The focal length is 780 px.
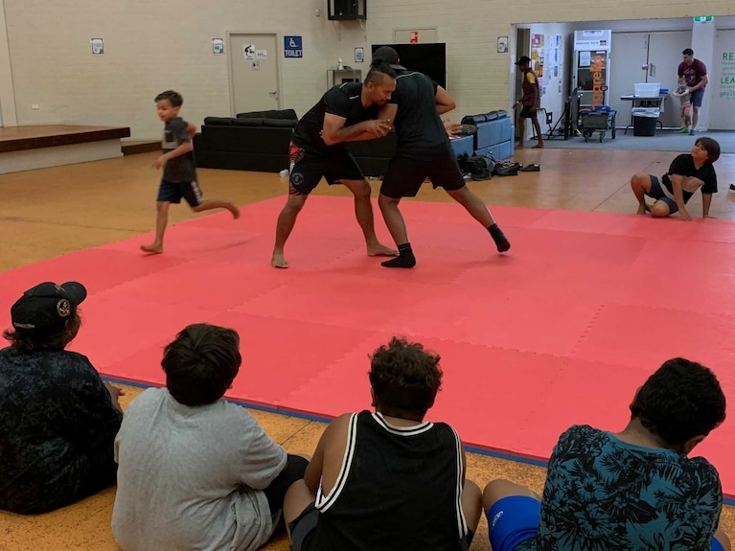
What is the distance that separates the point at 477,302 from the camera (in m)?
5.06

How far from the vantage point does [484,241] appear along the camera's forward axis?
668 centimetres

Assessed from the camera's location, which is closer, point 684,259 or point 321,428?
point 321,428

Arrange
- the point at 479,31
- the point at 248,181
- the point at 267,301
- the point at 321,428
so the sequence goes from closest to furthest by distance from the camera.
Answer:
1. the point at 321,428
2. the point at 267,301
3. the point at 248,181
4. the point at 479,31

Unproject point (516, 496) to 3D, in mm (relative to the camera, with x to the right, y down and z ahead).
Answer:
(459, 680, 2404)

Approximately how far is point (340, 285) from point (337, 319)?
758mm

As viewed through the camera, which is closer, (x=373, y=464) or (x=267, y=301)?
(x=373, y=464)

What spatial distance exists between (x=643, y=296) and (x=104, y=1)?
41.0 feet

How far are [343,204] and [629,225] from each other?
9.98 ft

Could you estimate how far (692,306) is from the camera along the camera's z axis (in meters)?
4.92

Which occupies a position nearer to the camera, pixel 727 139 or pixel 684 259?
pixel 684 259

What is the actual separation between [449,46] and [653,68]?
18.1ft

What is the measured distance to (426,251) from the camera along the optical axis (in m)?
6.40

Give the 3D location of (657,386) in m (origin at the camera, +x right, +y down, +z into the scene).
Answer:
(0.71, 0.27, 1.93)

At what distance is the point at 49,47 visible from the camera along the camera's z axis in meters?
14.2

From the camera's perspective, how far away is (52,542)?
264 cm

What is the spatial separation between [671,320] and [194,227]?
14.8 ft

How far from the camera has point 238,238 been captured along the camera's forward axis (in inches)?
276

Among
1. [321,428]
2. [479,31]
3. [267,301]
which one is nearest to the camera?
[321,428]

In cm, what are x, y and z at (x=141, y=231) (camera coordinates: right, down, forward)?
(-217, -42, 745)

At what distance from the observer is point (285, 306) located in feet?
16.6

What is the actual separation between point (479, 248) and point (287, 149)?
18.5ft

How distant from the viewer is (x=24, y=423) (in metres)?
2.61
